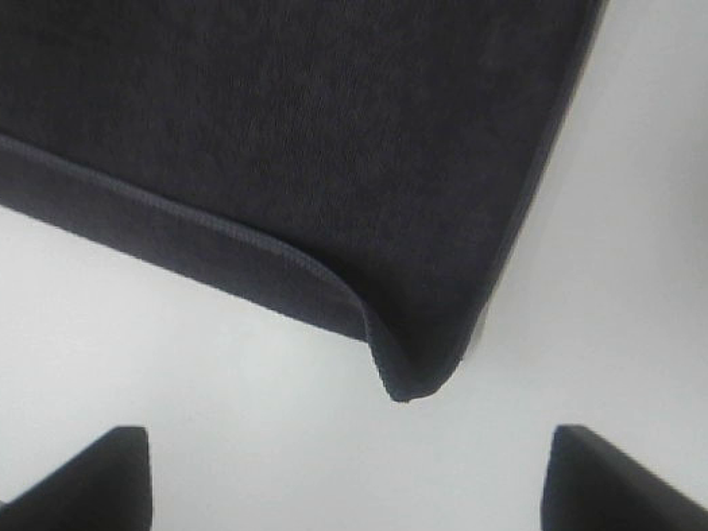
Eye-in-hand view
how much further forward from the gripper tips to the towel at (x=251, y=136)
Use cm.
~22.9 cm
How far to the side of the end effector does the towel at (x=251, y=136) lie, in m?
Left by 0.041 m
